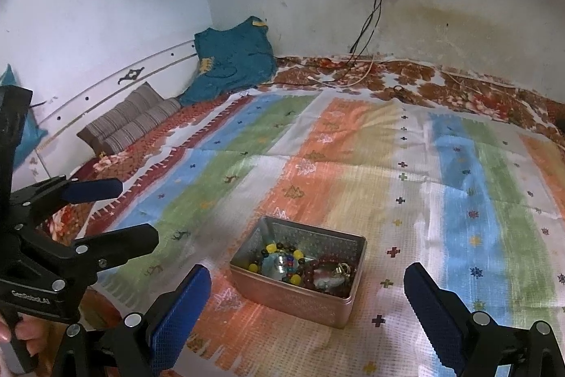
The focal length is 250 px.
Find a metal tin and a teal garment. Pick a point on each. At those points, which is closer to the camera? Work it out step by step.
Metal tin: at (322, 308), depth ≈ 24.4 cm
Teal garment: at (238, 58), depth ≈ 97.1 cm
Compare the depths: 24.4 < 97.1
Closer: metal tin
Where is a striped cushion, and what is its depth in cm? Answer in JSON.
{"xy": [141, 98], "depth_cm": 76.6}
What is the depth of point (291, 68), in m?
1.016
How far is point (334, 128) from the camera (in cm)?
62.5
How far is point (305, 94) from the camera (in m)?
0.819
